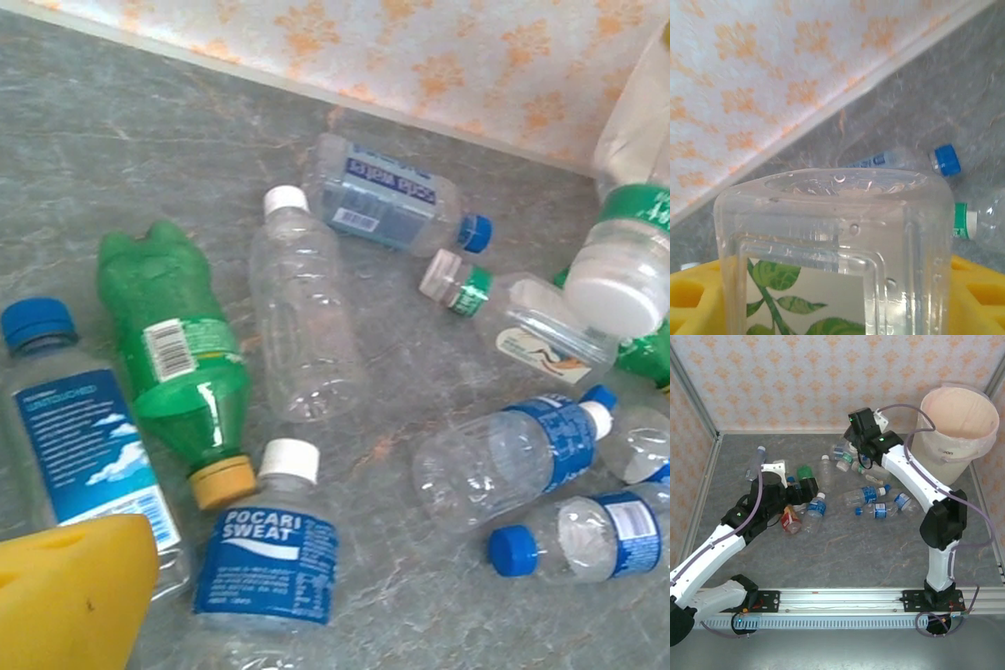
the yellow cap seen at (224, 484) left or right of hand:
left
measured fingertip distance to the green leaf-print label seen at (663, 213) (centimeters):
16.8
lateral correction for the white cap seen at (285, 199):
left
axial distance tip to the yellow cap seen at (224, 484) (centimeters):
14.2
